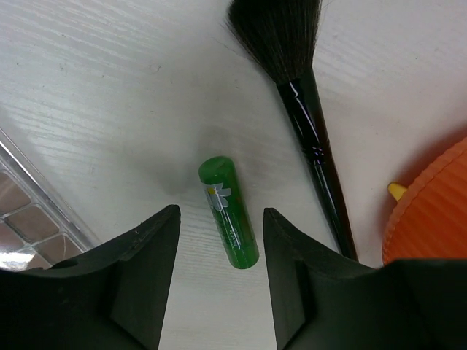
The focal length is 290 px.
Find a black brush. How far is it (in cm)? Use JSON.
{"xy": [276, 30], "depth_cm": 10.7}
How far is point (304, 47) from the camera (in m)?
0.114
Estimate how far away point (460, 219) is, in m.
0.127
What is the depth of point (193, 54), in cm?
11.9
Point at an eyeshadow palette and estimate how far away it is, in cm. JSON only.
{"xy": [42, 233], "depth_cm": 14.8}
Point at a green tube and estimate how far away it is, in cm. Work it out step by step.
Position in the image: (217, 173)
Edge pixels: (214, 218), (245, 208)
Size in the image = √((245 − 214)² + (218 − 208)²) = 33 px
Actual size ≈ 1.6 cm
Distance from the camera = focal length × actual size / size in the image = 290 × 1.6 / 33 = 14.1 cm
